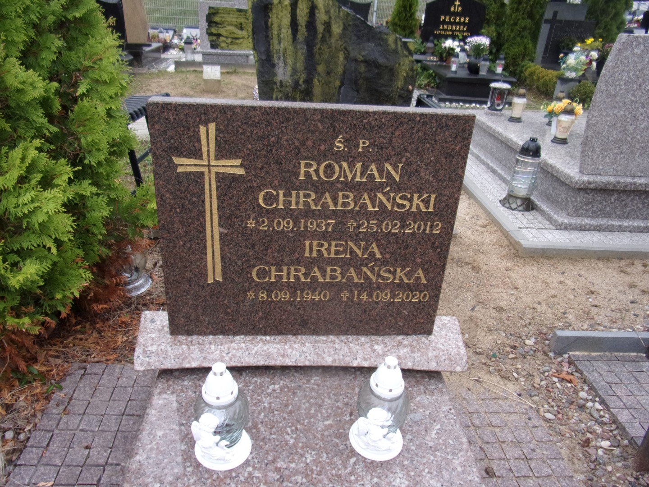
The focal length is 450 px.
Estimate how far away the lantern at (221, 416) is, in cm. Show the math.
Edge pixels: (216, 362), (226, 470)
Physical size ≈ 27.7 cm
Size in the image = √((226 - 216)² + (470 - 362)²) = 108 px
Distance from the camera = focal length · physical size / size in the image = 450 · 27.7 / 108 = 115.4 cm
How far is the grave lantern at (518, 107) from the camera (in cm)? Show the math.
Edge pixels: (522, 87), (515, 122)
Physical size ≈ 28.5 cm
Size in the image = √((522 - 515)² + (122 - 87)²) = 36 px
Distance from the camera = focal length · physical size / size in the image = 450 · 28.5 / 36 = 356.2 cm
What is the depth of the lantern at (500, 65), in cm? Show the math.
Edge pixels: (501, 53), (498, 73)
Physical size ≈ 29.4 cm
Size in the image = √((501 - 498)² + (73 - 53)²) = 20 px
Distance from the camera = focal length · physical size / size in the image = 450 · 29.4 / 20 = 661.5 cm
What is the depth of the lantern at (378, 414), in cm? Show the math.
Edge pixels: (389, 356), (373, 460)
Physical size ≈ 28.1 cm
Size in the image = √((389 - 373)² + (460 - 356)²) = 105 px
Distance from the camera = focal length · physical size / size in the image = 450 · 28.1 / 105 = 120.4 cm
